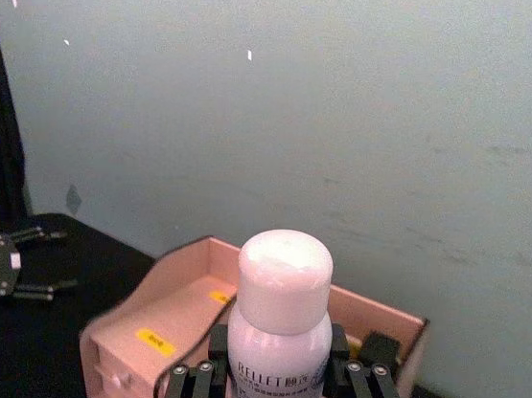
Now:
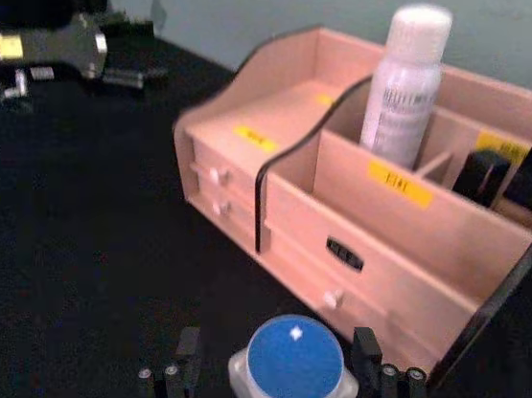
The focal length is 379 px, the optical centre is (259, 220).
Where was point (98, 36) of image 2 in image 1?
[13, 254]
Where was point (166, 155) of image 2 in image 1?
[71, 349]
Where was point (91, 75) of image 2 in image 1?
[2, 292]
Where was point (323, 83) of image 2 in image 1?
[217, 279]
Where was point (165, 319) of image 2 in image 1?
out of view
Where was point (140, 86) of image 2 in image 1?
[50, 298]
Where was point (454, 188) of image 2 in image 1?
hidden
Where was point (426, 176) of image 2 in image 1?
hidden
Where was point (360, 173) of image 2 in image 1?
hidden
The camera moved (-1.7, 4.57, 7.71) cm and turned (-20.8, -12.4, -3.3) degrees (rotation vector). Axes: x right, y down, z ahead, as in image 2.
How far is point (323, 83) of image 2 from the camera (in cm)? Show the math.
Match in image 1: (217, 279)
Lens distortion: small
With the camera's turn undone = (217, 279) rotated by (20.8, 12.4, 3.3) degrees = (301, 139)
Shift in y = 139 - 83 = 56 px
Pixels from centre = 139 - 220 = -81 px
Depth = (focal length · move down - pixels from centre · move ahead) / shift = (379 · 4.57 - (-81) · 7.71) / 56 = (1732.03 - (-624.51)) / 56 = 2356.54 / 56 = 42.1 cm
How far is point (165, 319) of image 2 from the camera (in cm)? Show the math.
Match in image 1: out of view, so can't triangulate
Depth ≈ 29.3 cm
